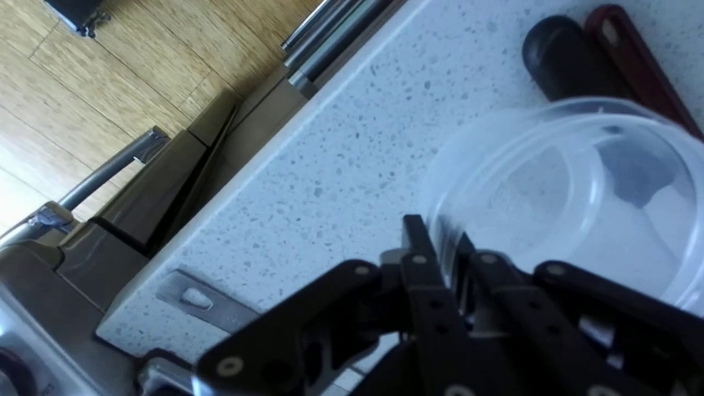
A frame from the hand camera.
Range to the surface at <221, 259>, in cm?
21.9 cm

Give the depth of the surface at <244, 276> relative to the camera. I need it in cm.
22.6 cm

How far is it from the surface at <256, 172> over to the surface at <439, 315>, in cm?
13.8 cm

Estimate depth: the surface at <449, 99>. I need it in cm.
20.7 cm

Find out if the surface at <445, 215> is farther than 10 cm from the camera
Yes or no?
Yes

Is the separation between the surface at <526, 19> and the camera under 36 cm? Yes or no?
Yes

